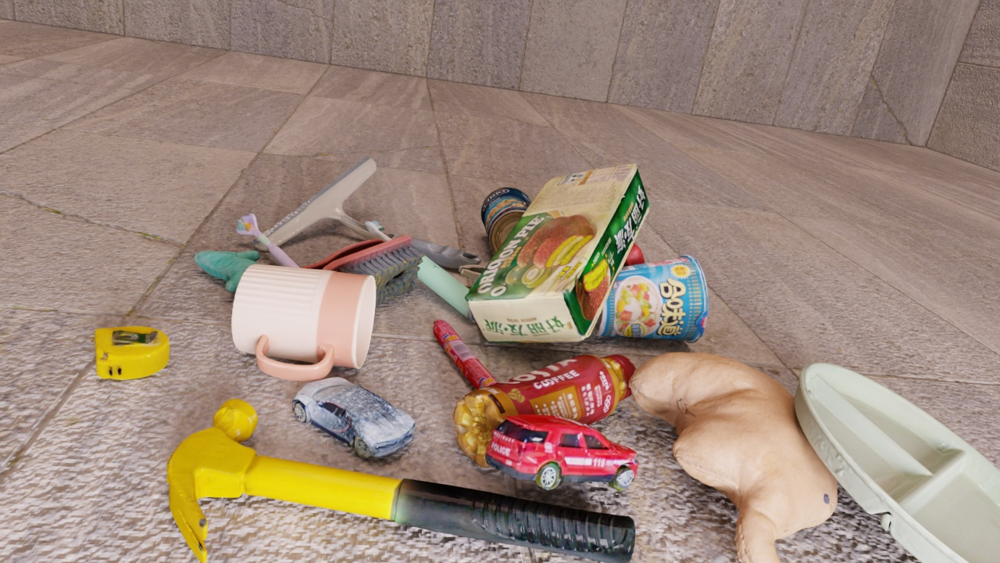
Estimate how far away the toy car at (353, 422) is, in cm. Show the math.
Endpoints: (302, 386), (405, 447)
True size ≈ 9.1 cm
Apparent size = √((405 - 302)² + (447 - 386)²) = 120 px
Focal length ≈ 720 px
Depth = focal length × true size / apparent size = 720 × 9.1 / 120 = 54.6 cm
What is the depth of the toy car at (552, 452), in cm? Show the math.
Endpoints: (491, 433), (635, 477)
True size ≈ 10.5 cm
Apparent size = √((635 - 491)² + (477 - 433)²) = 151 px
Depth = focal length × true size / apparent size = 720 × 10.5 / 151 = 50.1 cm
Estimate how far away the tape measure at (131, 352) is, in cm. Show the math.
Endpoints: (94, 352), (169, 352)
True size ≈ 6.1 cm
Apparent size = 169 - 94 = 75 px
Depth = focal length × true size / apparent size = 720 × 6.1 / 75 = 58.6 cm
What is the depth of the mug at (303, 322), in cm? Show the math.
Endpoints: (231, 322), (373, 322)
True size ≈ 12.3 cm
Apparent size = 373 - 231 = 142 px
Depth = focal length × true size / apparent size = 720 × 12.3 / 142 = 62.4 cm
